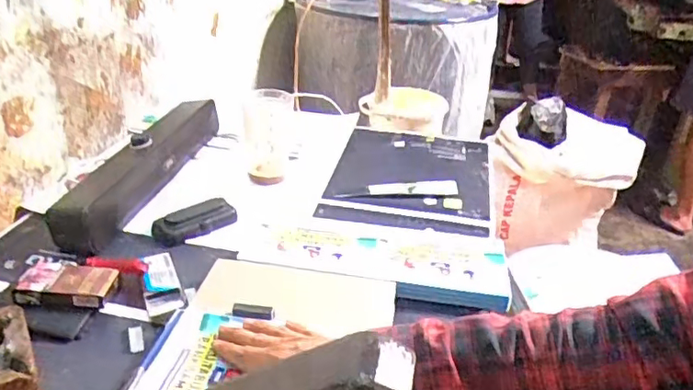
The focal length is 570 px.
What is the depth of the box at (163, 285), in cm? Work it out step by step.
Opposite edges: (149, 255), (168, 313)
True size ~ 6.6 cm
Size in pixels = sqrt((168 - 149)**2 + (313 - 255)**2) = 61 px
Depth = focal length * true size / size in pixels = 570 * 6.6 / 61 = 61.7 cm
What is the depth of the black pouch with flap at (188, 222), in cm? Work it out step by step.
Opposite edges: (152, 238), (234, 207)
True size ~ 11.1 cm
Size in pixels = sqrt((234 - 152)**2 + (238 - 207)**2) = 88 px
Depth = focal length * true size / size in pixels = 570 * 11.1 / 88 = 71.9 cm
